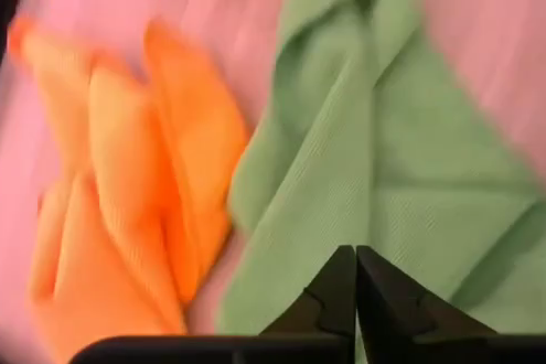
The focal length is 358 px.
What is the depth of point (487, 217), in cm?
17.0
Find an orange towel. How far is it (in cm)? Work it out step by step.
Pixel: (132, 199)
Opposite edges: (44, 192), (232, 175)
Size in pixels = √((232 - 44)² + (192 - 175)²) = 189 px
Physical size ≈ 11.6 cm
Depth = focal length × physical size / size in pixels = 358 × 11.6 / 189 = 22.0 cm
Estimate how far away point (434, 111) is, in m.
0.189
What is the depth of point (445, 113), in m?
0.189
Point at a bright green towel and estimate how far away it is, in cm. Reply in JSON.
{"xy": [409, 189], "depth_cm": 18.2}
